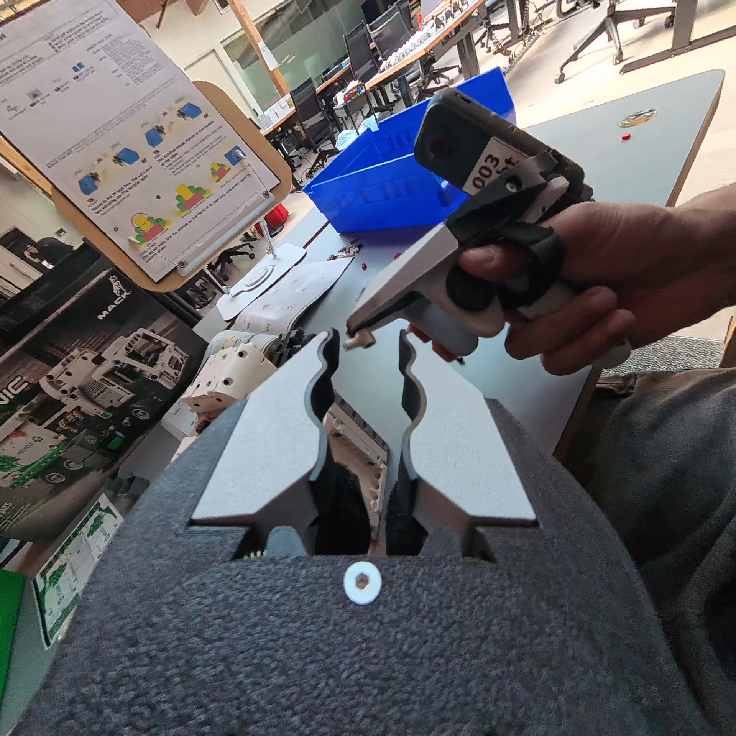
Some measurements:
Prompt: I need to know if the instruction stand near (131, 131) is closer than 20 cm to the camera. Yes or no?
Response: No

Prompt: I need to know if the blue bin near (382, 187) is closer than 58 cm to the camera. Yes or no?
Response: Yes

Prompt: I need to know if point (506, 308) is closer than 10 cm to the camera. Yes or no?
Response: No

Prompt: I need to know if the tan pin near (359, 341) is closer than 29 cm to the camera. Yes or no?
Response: Yes

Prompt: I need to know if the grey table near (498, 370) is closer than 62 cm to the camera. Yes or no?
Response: Yes

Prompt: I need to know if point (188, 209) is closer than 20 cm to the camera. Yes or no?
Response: No

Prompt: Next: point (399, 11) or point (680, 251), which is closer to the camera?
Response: point (680, 251)

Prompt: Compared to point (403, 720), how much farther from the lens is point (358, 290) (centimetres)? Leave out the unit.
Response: 41.2

